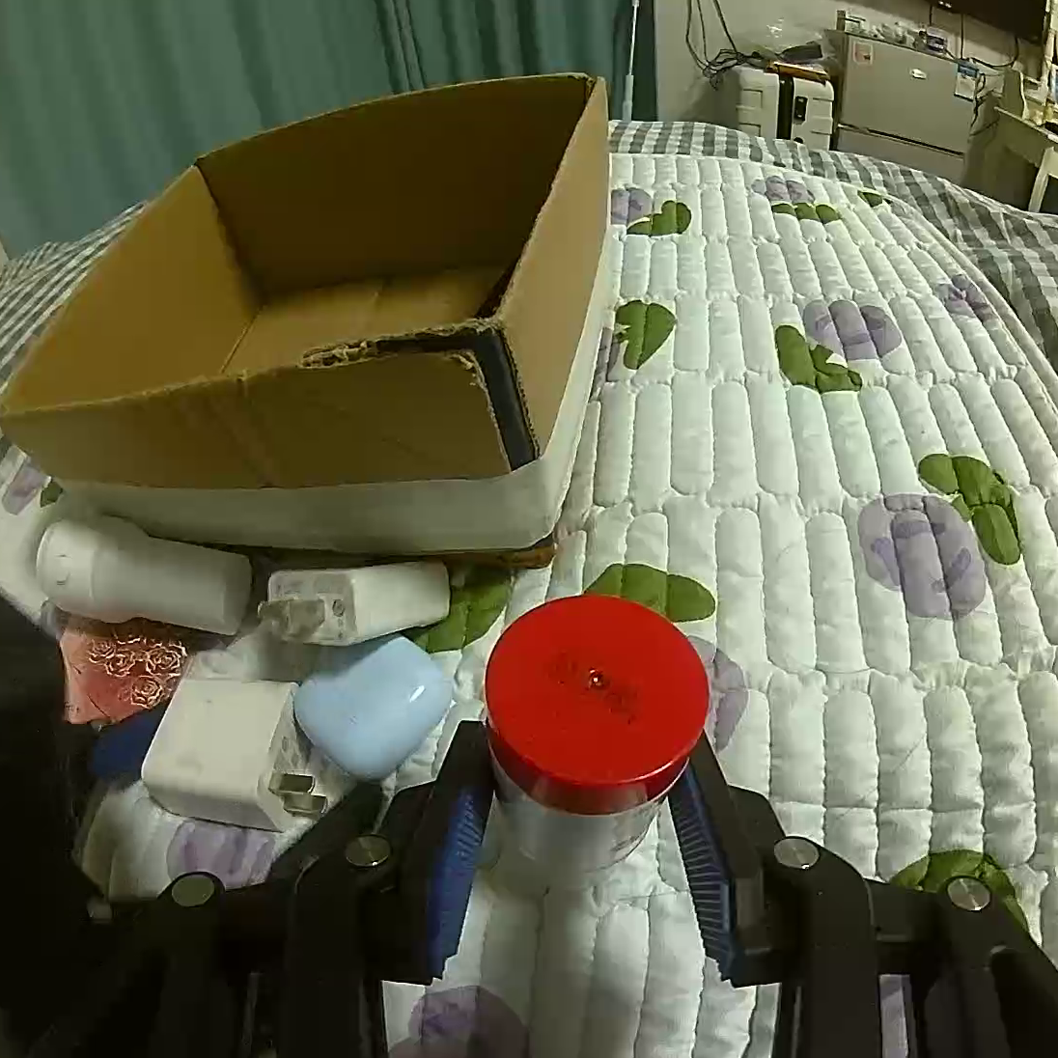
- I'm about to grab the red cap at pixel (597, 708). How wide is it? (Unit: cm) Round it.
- 4 centimeters
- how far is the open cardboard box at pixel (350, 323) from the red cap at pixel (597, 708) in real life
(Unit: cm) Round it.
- 28 centimeters
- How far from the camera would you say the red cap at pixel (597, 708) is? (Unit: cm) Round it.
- 9 centimeters
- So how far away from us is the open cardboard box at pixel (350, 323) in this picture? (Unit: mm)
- 281 millimeters
